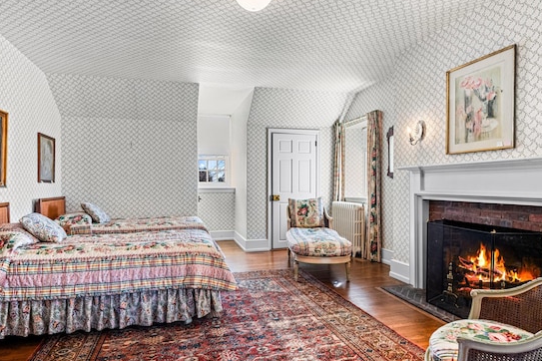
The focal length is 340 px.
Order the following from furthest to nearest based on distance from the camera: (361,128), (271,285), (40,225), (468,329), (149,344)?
1. (361,128)
2. (271,285)
3. (40,225)
4. (149,344)
5. (468,329)

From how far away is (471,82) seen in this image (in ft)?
10.4

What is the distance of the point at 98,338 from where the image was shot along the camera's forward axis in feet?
8.41

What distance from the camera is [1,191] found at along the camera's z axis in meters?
3.16

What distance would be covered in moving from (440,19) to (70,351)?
13.5 feet

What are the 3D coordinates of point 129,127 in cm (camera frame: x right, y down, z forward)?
(-227, -85, 536)

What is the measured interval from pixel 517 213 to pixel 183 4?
10.5ft

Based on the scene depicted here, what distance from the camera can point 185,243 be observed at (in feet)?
9.67

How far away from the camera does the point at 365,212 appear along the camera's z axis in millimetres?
5398

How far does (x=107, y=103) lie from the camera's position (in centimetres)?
500

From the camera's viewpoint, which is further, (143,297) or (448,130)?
(448,130)

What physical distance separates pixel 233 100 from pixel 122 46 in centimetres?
255

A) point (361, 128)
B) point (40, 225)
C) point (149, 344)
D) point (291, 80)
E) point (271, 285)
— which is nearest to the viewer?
point (149, 344)

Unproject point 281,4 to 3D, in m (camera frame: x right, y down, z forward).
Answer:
(0.09, -1.43, 2.79)

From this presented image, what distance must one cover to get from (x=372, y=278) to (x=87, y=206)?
3.87 meters

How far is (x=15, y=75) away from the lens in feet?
11.4

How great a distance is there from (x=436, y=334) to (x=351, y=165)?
4414 mm

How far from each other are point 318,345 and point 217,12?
9.12 feet

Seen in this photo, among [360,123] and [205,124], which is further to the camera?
[205,124]

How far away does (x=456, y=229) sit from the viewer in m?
3.16

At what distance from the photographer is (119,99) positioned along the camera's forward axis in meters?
4.98

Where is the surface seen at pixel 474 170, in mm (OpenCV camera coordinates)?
(1804, -93, 3110)
